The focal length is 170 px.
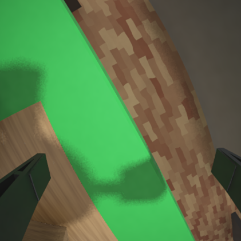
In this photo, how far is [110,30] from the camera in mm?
710

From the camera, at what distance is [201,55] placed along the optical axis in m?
0.539

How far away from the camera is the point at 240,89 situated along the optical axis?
403 millimetres

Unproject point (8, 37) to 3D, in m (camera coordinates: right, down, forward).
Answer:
(-0.079, -0.060, 0.094)

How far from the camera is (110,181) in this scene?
12.8 centimetres

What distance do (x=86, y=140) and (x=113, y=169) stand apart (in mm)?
30

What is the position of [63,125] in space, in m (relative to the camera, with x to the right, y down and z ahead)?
(-0.039, 0.003, 0.114)

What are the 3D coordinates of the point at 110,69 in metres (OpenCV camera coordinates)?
(-0.047, -0.235, 0.766)

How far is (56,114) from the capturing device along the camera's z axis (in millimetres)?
111

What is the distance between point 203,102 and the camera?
765 millimetres

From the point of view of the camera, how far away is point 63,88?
0.348ft

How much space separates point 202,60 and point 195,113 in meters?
0.343

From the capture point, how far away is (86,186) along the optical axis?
12.9 cm

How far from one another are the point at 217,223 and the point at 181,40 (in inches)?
56.31

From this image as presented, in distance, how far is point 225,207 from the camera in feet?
3.478
